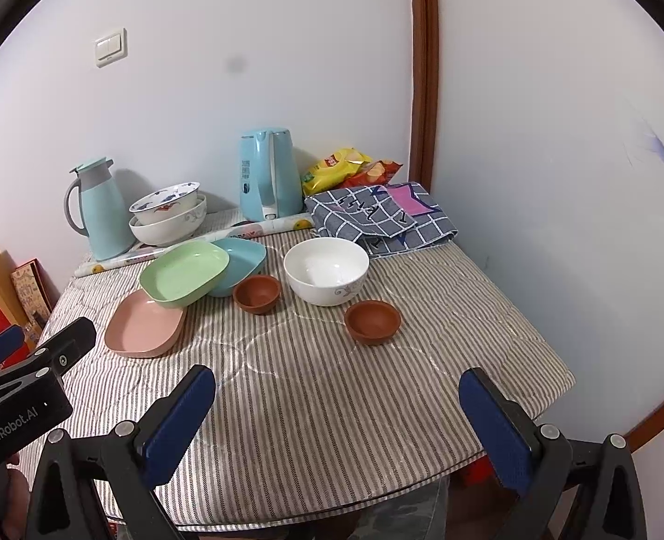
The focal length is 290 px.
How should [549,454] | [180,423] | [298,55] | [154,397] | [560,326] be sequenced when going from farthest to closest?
[298,55], [560,326], [154,397], [180,423], [549,454]

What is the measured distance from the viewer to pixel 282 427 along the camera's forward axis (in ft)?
0.890

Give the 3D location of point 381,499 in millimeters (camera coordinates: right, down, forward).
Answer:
(50, 234, 221)

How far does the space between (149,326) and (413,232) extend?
0.512 m

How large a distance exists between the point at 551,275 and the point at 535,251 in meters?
0.060

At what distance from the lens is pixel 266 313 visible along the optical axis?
41.3 cm

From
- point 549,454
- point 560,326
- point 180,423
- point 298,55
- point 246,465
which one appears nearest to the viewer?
point 549,454

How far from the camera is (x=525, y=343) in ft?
1.134

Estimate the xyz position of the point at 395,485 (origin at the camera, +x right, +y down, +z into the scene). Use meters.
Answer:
(0.061, 0.210, 0.217)

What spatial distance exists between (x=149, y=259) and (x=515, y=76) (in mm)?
855

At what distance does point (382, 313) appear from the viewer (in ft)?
1.254

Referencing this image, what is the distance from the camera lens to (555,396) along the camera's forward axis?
26.7 centimetres

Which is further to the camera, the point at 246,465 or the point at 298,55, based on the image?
the point at 298,55

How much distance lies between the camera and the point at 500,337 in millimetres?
358

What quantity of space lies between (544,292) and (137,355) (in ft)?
2.334

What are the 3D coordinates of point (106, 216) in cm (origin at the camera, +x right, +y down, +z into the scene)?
(-52.6, -13.4, 50.7)

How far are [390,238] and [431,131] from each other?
1.337 feet

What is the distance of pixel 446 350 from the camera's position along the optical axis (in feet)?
1.137

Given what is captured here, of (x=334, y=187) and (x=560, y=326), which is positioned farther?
(x=334, y=187)

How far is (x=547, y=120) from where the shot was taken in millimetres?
352

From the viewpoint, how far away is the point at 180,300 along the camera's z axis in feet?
1.158

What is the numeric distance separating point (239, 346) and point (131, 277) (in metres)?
0.334

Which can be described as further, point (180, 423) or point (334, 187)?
point (334, 187)
